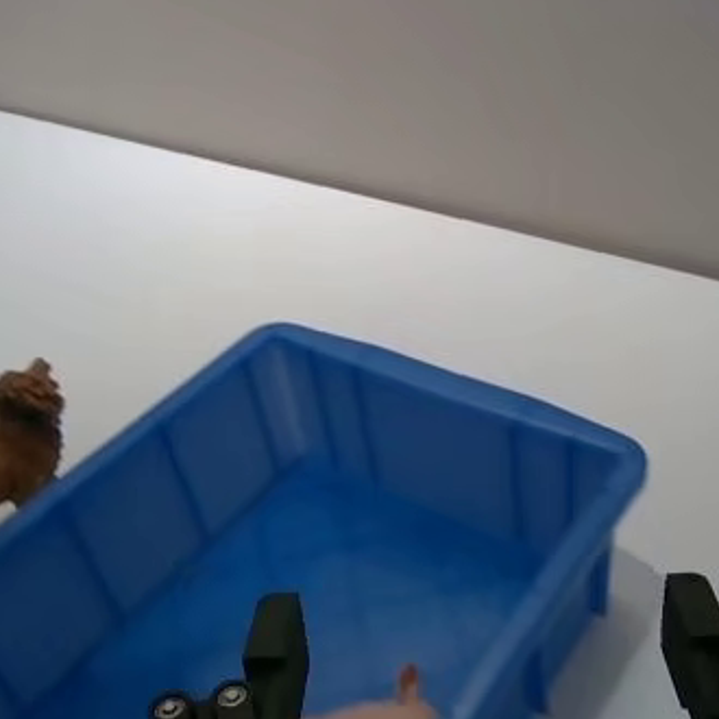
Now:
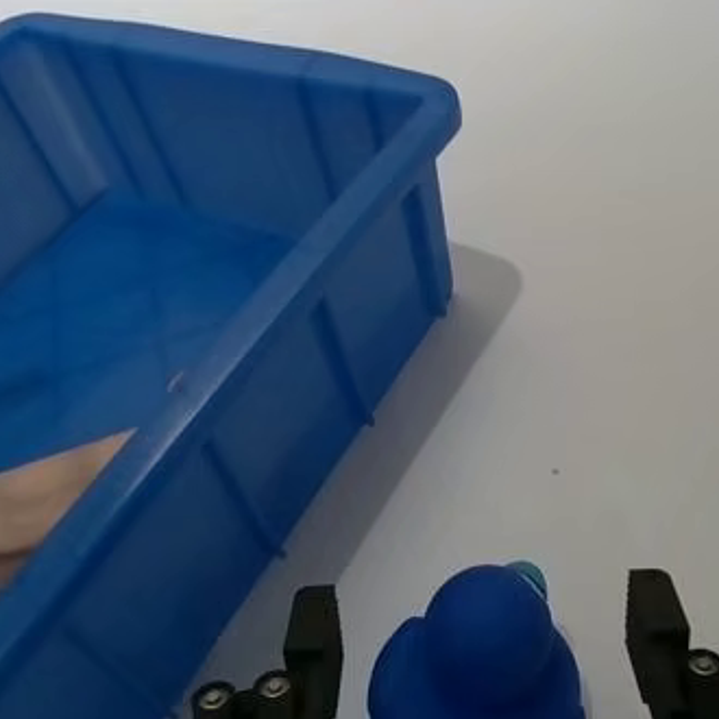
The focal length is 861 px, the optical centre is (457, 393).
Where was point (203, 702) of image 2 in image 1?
on the gripper
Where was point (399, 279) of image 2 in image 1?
[581, 595]
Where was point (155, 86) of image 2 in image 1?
[380, 396]
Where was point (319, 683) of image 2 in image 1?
on the gripper
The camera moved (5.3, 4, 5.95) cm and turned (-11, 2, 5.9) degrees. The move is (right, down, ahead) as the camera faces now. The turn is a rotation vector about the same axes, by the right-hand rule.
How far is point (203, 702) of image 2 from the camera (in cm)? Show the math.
Same point in image 1: it moves with the camera, so can't triangulate
Depth by eye ≈ 14.5 cm
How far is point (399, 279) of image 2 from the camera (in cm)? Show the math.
Same point in image 1: (581, 595)
Lens distortion: small
With the camera's turn undone = (581, 595) rotated by (11, -2, -5.9) degrees = (559, 414)
Disparity in x = 559 − 399 = 160 px
Pixels from centre = 559 − 457 = 102 px
Depth = (focal length × move right − pixels from centre × move ahead) ÷ disparity = (861 × 5.3 − 102 × 5.95) ÷ 160 = (4563.3 − 606.9) ÷ 160 = 3956.4 ÷ 160 = 24.7 cm
